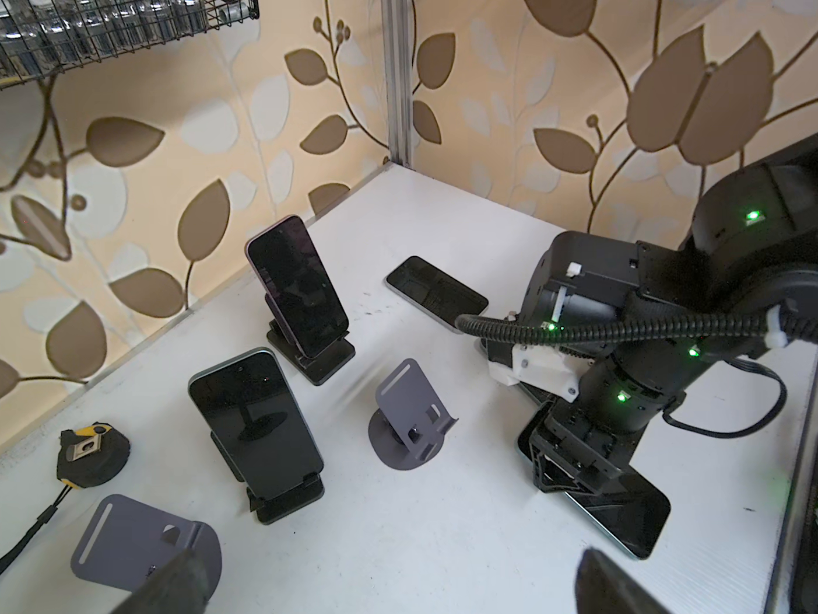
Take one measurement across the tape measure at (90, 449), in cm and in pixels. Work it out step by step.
Real size ≈ 6.3 cm
Edges: (85, 427), (99, 484)
Size in pixels = sqrt((99 - 85)^2 + (484 - 427)^2) = 59 px
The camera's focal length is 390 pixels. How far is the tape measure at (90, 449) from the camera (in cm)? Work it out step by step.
Depth = focal length * real size / size in pixels = 390 * 6.3 / 59 = 41.6 cm
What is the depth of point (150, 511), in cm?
33.3
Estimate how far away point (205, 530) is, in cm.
39.7
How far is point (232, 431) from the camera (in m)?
0.336
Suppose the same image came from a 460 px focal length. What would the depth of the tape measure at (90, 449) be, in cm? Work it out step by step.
Depth = focal length * real size / size in pixels = 460 * 6.3 / 59 = 49.1 cm
